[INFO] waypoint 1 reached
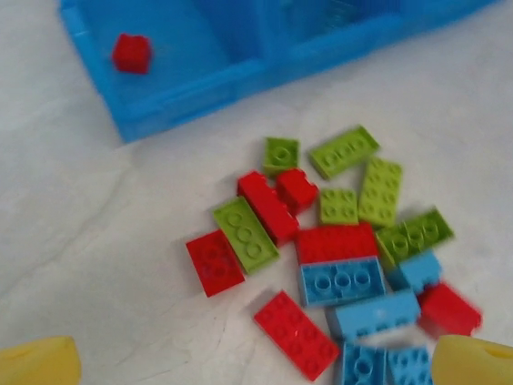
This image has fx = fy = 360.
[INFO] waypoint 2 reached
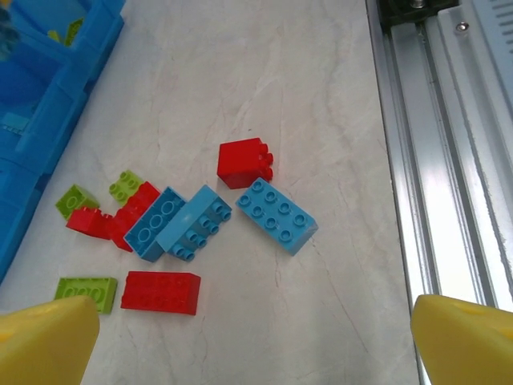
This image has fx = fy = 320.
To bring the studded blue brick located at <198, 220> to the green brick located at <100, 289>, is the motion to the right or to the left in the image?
Left.

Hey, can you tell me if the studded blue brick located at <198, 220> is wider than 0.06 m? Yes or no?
No.

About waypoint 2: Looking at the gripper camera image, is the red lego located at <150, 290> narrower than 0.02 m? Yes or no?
No.

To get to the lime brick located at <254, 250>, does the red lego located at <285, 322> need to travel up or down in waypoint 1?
Up.

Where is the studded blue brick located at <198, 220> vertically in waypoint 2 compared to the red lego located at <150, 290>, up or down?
Up.

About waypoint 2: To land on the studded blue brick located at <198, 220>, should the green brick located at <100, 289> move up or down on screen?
Up.

